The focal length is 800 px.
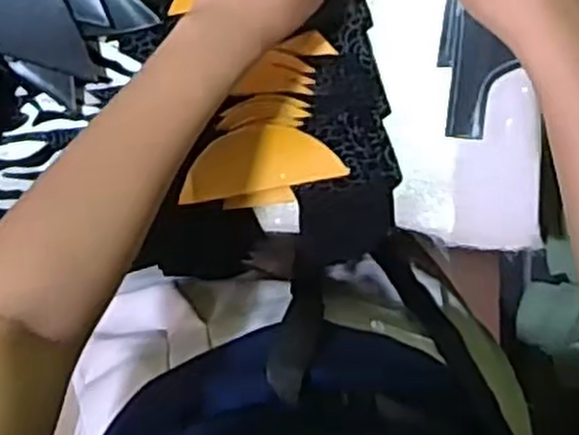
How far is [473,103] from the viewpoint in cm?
52.1

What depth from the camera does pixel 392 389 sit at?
18.16 inches

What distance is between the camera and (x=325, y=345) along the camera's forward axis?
471 mm

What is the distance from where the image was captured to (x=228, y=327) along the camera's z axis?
1.834 feet

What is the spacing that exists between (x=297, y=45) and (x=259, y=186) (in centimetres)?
9.7

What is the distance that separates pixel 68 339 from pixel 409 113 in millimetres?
275

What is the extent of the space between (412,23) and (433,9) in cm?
1.6

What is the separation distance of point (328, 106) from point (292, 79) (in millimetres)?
30

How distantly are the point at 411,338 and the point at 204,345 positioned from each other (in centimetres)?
13.7

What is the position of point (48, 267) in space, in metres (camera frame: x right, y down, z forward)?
(-0.106, 0.022, 0.351)

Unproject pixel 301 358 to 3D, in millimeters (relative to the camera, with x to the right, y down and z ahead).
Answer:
(6, 77, 447)

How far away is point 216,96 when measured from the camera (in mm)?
423

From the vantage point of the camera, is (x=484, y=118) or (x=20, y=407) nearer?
(x=20, y=407)

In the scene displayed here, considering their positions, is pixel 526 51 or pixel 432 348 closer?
pixel 526 51

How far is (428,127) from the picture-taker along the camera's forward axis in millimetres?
533

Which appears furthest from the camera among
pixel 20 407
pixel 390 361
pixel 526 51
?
pixel 390 361

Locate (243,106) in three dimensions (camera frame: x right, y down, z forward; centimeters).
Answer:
(-3.1, -7.4, 52.8)

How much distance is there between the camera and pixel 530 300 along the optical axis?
2.254ft

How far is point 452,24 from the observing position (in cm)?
51.2

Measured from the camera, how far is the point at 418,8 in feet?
1.690

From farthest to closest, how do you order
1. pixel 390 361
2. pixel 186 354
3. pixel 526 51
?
1. pixel 186 354
2. pixel 390 361
3. pixel 526 51

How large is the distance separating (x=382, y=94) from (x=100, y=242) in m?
0.244
